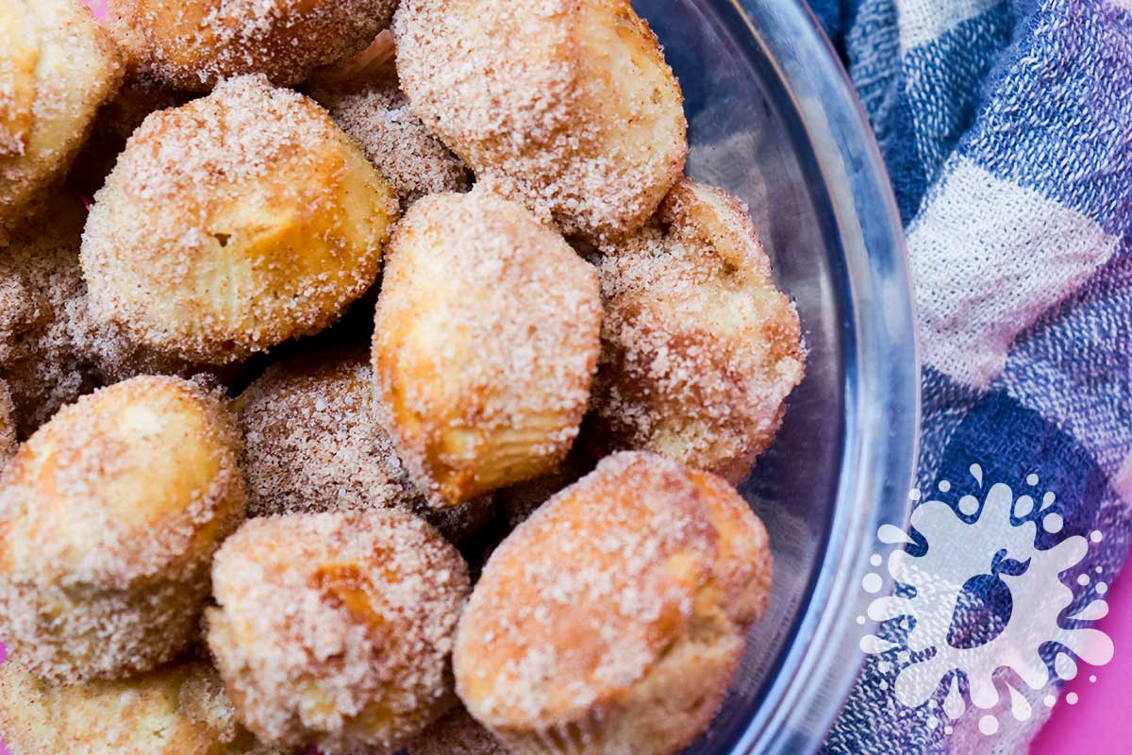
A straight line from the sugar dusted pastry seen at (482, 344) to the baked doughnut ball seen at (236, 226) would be 4.4 centimetres long.
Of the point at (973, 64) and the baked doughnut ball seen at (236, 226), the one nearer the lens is the baked doughnut ball seen at (236, 226).
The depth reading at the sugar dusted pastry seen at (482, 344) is 23.6 centimetres.
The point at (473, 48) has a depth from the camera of 25.5 centimetres.
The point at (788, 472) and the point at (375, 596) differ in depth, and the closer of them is the point at (375, 596).
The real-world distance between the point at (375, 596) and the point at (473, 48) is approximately 8.4 centimetres.
